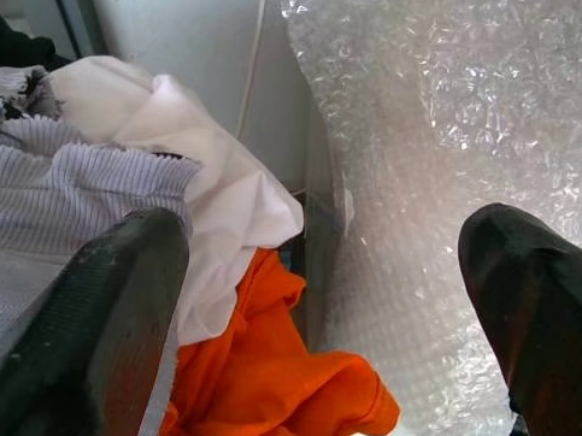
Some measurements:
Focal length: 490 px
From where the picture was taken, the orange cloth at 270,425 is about 19.1 cm away.
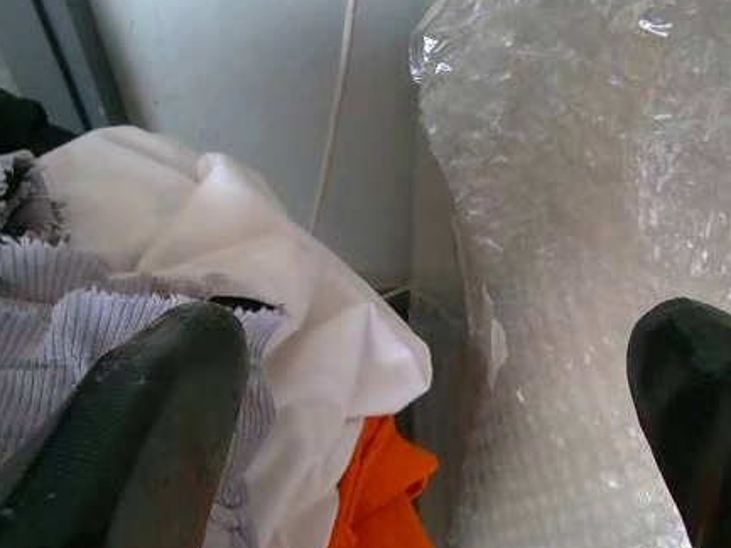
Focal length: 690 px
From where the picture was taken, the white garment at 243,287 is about 19.2 cm away.
